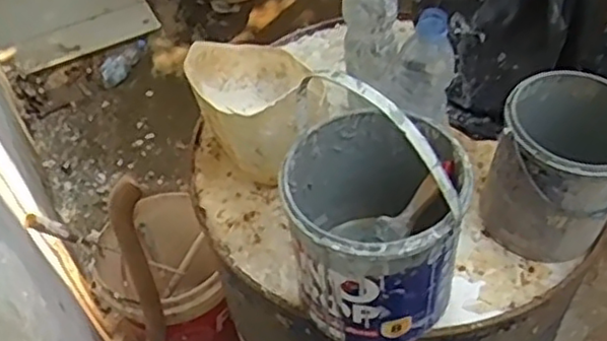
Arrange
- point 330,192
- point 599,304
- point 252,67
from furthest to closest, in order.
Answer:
1. point 599,304
2. point 252,67
3. point 330,192

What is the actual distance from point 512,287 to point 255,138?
0.359 metres

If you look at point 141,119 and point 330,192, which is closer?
point 330,192

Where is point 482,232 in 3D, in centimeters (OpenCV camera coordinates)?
(22.4, 7.8, 84.8)

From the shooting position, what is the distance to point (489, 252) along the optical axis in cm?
83.1

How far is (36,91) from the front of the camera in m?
2.634

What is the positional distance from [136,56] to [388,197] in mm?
2107

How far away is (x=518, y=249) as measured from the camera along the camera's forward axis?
820 mm

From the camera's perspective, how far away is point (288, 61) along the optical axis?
3.178 ft

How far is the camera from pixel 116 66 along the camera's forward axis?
2662 mm

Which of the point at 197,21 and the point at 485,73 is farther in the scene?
the point at 197,21

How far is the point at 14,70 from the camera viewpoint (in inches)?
106.51

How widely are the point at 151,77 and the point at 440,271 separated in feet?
7.029

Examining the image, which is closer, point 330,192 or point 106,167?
point 330,192

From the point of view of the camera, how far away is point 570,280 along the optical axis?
82.4cm

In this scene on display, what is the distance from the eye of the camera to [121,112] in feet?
8.286

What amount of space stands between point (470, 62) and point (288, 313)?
435 millimetres

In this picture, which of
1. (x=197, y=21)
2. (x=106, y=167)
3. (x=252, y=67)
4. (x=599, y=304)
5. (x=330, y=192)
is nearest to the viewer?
(x=330, y=192)

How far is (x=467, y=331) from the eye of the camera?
2.532 ft

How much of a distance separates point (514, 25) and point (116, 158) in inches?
68.21

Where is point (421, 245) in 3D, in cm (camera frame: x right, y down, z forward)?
(10.6, 6.7, 60.9)

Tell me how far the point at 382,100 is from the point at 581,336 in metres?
1.606

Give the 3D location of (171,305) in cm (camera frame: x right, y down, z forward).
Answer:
(-28.2, 28.8, 145.0)
